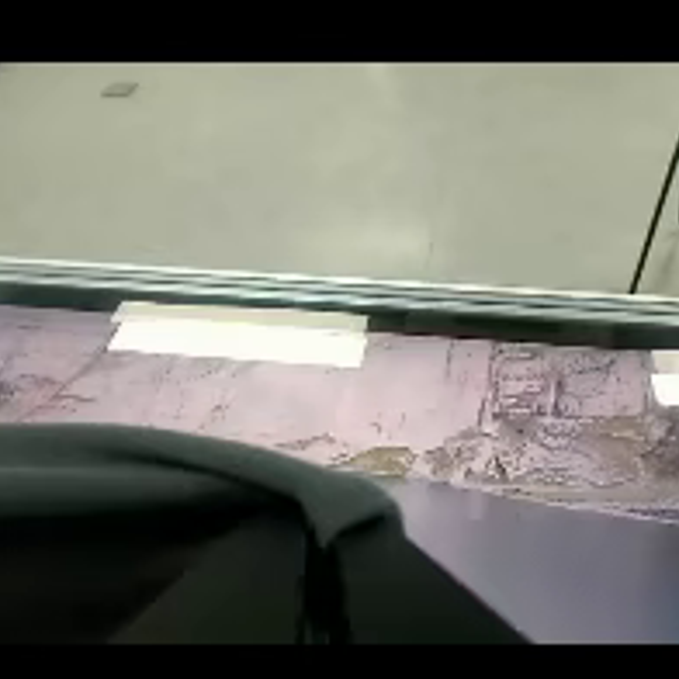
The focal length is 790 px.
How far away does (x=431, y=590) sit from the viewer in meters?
0.11

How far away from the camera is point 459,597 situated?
0.359 ft

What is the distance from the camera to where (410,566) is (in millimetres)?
121

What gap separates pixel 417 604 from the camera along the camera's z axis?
0.11 m

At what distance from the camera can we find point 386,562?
122 millimetres

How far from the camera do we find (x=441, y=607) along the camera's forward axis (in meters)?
0.11

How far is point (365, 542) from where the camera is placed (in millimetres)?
132

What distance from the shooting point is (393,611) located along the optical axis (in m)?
0.10

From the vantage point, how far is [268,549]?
0.412ft
